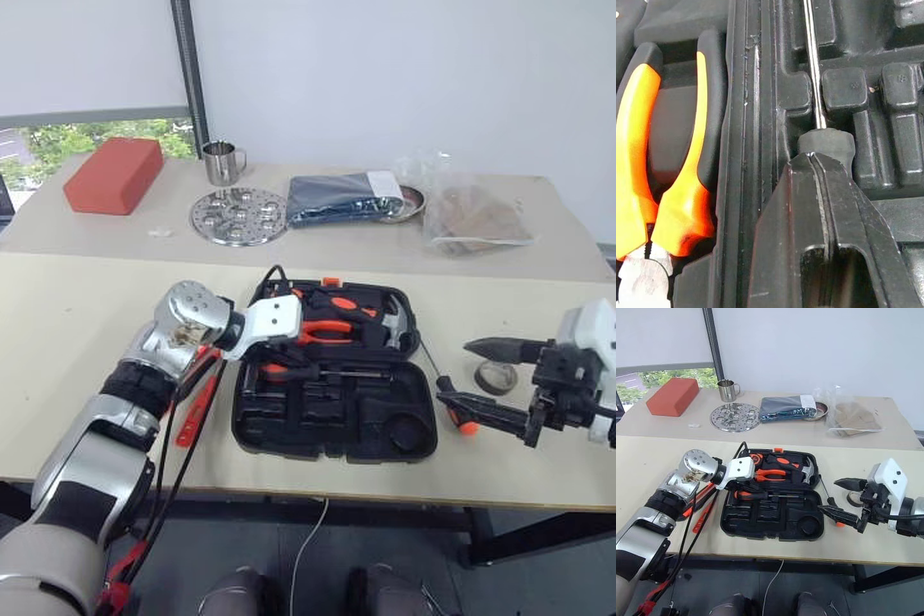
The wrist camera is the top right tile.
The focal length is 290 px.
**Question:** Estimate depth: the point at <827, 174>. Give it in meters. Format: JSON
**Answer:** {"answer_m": 0.109}

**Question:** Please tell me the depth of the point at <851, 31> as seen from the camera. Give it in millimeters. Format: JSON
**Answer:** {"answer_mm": 133}

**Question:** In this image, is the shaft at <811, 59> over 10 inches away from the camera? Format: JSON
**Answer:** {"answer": false}

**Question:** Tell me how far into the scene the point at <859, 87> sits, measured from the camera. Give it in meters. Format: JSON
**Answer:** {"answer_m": 0.111}

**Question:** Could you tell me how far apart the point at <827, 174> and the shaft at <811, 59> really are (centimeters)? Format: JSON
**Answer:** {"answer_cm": 5.1}

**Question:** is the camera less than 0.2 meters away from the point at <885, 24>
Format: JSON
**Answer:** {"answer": true}

